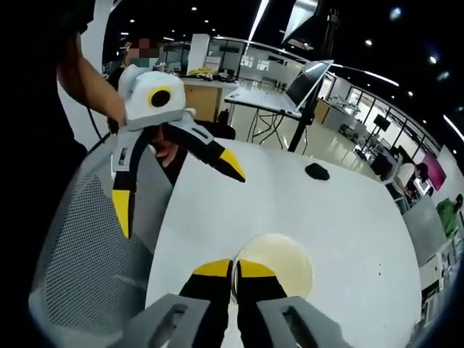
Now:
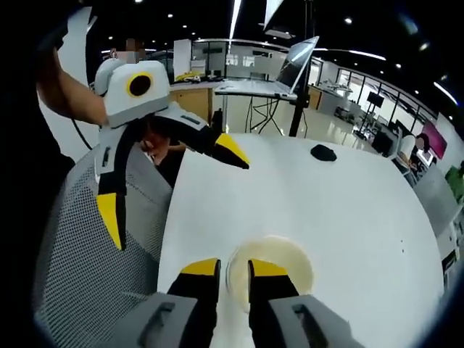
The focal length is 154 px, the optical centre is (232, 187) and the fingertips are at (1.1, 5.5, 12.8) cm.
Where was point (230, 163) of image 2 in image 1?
[229, 175]
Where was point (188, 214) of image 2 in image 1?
[185, 213]
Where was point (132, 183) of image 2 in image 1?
[139, 180]
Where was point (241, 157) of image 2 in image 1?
[240, 172]
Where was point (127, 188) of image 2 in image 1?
[136, 186]
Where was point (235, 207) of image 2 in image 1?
[228, 213]
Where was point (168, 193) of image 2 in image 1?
[168, 189]
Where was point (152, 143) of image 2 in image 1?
[161, 145]
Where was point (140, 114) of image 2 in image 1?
[156, 122]
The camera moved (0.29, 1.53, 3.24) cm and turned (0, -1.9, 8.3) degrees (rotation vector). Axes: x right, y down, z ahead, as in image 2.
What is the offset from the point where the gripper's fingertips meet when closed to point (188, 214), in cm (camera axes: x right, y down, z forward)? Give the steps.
In image 1: (185, 213)
Lens distortion: small
Without the rotation = (185, 213) rotated by (0, 1.9, -8.3) degrees = (195, 219)
Disparity in x = 195 − 188 = 7 px, too small to triangulate
Depth by eye ≈ 26.8 cm
Right of the camera ≈ -7.9 cm
Down from the camera ≈ 5.0 cm
Offset = (right, down, depth) − fingertips = (-7.9, 5.0, 26.8) − (1.1, 5.5, 12.8) = (-9.0, -0.5, 14.0) cm
Is that point where the fingertips would close? no
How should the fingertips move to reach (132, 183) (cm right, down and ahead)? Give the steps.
In image 1: (139, 180)
Lens distortion: too large to triangulate
Depth by eye ≈ 22.0 cm
Right of the camera ≈ -16.9 cm
Down from the camera ≈ -0.8 cm
Offset = (right, down, depth) − fingertips = (-16.9, -0.8, 22.0) − (1.1, 5.5, 12.8) = (-18.0, -6.3, 9.2) cm
Is that point where the fingertips would close? no
